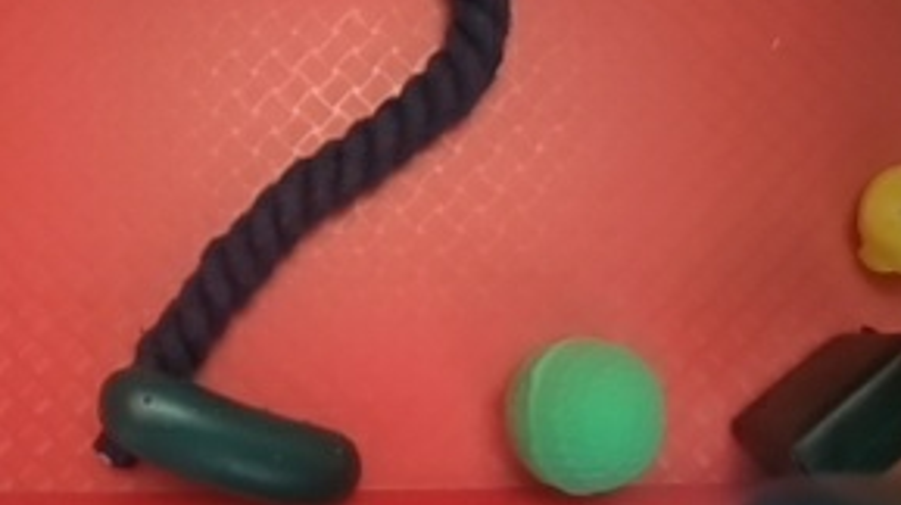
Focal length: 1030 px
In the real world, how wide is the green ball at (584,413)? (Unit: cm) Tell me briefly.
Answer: For the green ball at (584,413), the width is 4.1 cm.
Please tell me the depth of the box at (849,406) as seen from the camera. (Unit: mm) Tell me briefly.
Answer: From the viewpoint of this photo, the box at (849,406) is 246 mm away.
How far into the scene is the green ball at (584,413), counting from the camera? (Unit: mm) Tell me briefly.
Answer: Looking through the camera, the green ball at (584,413) is about 266 mm away.
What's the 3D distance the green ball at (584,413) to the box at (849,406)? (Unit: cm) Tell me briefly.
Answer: The green ball at (584,413) and the box at (849,406) are 6.4 cm apart.
